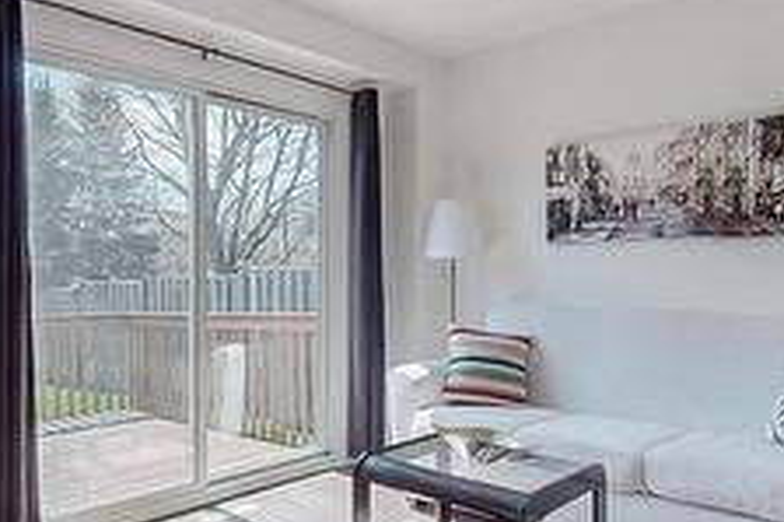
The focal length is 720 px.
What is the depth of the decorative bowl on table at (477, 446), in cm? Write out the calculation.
Endpoints: (435, 430), (520, 451)
Actual size ≈ 29.9 cm
Apparent size = √((520 - 435)² + (451 - 430)²) = 88 px
Depth = focal length × actual size / apparent size = 720 × 29.9 / 88 = 244.6 cm
